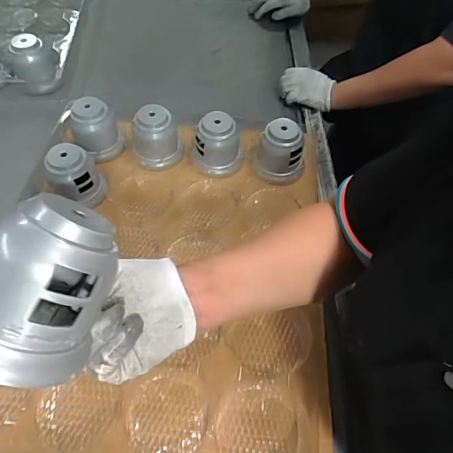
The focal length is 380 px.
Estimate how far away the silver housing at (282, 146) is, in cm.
62.5
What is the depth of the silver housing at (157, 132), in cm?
63.3
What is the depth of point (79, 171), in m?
0.55
